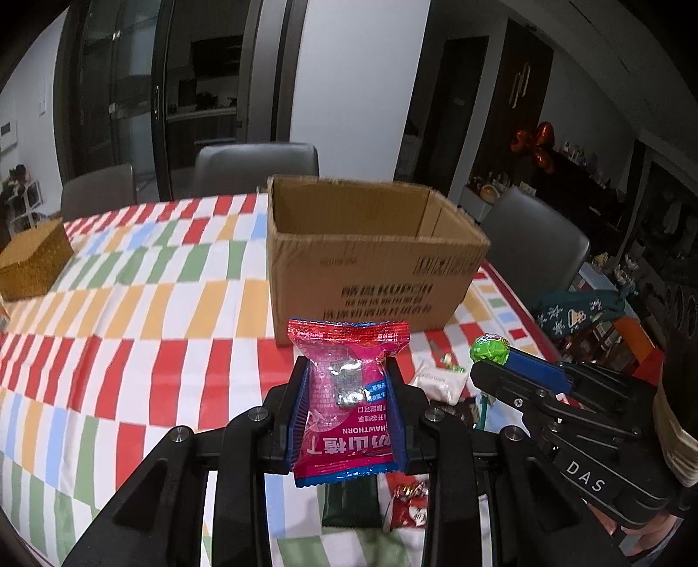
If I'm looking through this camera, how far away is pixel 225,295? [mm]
The depth is 355 millimeters.
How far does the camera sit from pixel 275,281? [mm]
236 millimeters or so.
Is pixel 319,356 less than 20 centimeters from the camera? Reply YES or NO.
YES
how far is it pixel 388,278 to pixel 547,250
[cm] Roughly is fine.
I get 69 centimeters.
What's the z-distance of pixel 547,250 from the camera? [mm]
637 millimeters or so.
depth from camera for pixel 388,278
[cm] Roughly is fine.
Around 26 centimeters.
